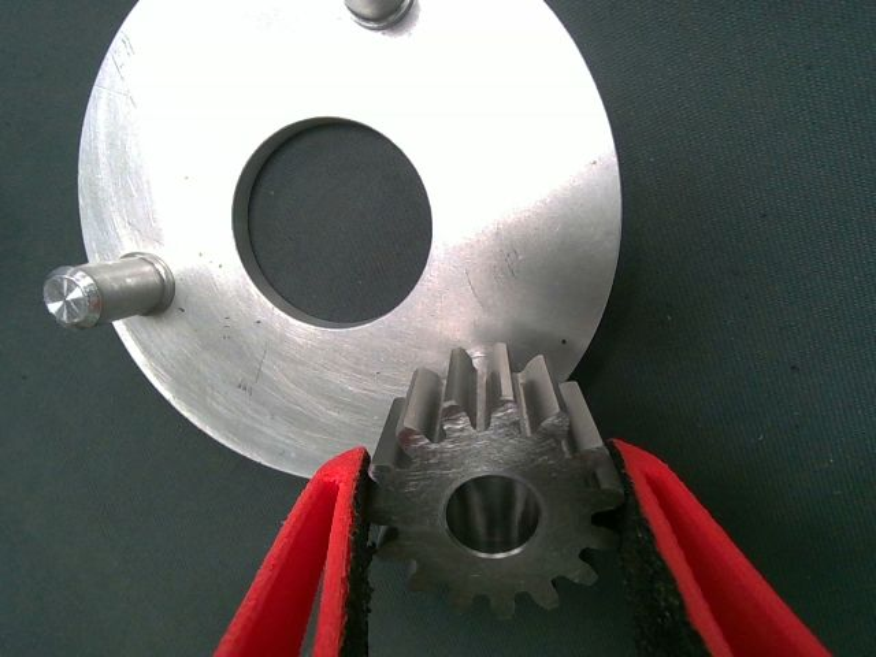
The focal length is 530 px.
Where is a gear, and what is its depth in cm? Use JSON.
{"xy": [494, 472], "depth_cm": 8.1}
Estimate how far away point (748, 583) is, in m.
0.065
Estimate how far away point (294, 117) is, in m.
0.125
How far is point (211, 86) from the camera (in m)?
0.125
